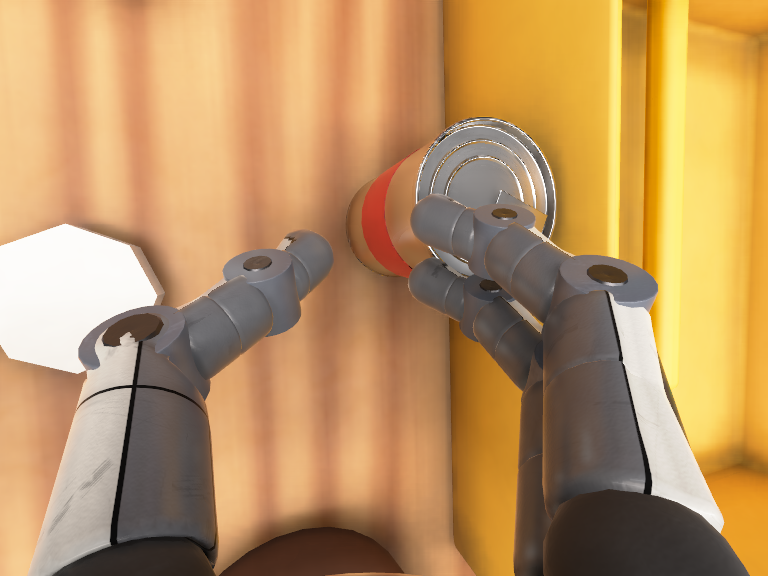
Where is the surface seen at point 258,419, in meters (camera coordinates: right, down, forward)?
(-0.070, 0.074, 0.215)

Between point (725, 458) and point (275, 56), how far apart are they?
0.484 m

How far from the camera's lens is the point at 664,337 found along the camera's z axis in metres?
0.251

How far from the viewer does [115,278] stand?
0.566 feet

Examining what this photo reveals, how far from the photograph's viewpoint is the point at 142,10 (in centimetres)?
18.5

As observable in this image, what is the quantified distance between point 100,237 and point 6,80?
81 mm

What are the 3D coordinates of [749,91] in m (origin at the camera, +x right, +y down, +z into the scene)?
(0.313, -0.168, 0.328)

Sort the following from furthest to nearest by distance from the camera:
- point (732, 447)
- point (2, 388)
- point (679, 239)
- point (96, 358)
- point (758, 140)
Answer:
point (732, 447)
point (758, 140)
point (679, 239)
point (2, 388)
point (96, 358)

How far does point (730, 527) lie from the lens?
27.0cm

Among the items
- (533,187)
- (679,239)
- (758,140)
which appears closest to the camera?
(533,187)

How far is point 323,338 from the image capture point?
224 mm

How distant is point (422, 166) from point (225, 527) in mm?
217

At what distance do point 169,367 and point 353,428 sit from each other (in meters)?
0.177

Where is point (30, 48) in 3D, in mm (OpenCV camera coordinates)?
(-159, -108, 172)

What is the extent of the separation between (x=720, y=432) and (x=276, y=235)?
1.365 feet

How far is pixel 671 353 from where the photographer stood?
251mm

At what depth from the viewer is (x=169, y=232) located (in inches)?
7.66

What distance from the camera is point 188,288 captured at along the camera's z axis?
199mm

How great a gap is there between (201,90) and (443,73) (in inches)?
5.58

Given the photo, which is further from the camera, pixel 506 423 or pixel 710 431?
pixel 710 431

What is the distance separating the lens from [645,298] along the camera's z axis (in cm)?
6.9

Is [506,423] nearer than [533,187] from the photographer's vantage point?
No

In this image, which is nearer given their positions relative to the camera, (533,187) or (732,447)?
(533,187)
